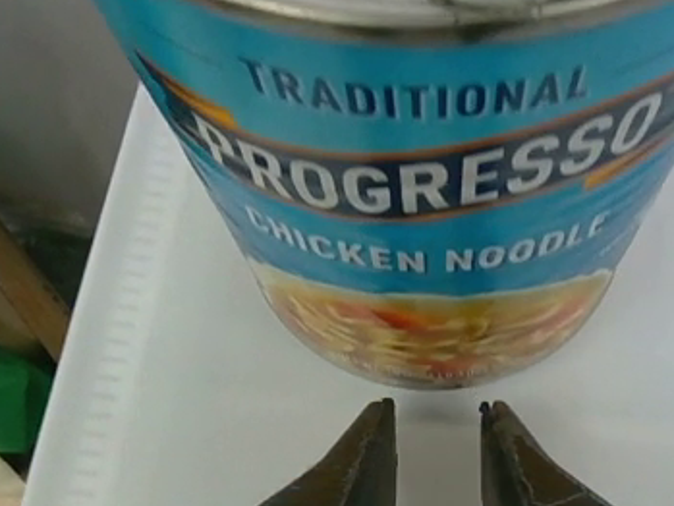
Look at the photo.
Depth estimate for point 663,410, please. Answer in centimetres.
Approximately 14.4 cm.
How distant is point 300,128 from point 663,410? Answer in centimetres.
Straight line: 10.8 cm.
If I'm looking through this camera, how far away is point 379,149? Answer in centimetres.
7.4 cm, roughly.
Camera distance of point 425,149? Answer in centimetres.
I'd estimate 7.4 cm.
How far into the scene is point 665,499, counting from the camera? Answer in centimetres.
The camera is 13.6 cm from point 665,499.
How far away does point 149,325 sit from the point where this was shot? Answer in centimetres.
16.7 cm from the camera.
